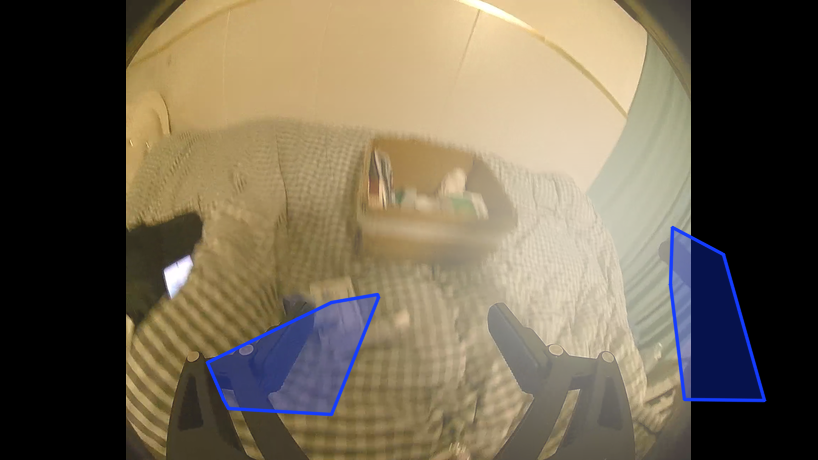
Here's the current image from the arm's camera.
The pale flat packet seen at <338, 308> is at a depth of 29.1 centimeters.
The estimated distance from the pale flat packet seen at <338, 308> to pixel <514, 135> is 69.3 centimeters.
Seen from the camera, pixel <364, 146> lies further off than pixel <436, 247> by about 16.7 centimeters.
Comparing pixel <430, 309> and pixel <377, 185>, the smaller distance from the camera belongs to pixel <430, 309>.
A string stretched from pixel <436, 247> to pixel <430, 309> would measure 10.6 centimeters.
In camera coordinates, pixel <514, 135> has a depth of 57.6 centimeters.
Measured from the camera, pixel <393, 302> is 30.7 centimeters away.
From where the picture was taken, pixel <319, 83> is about 46.1 centimeters away.
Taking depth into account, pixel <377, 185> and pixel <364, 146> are 23.4 centimeters apart.
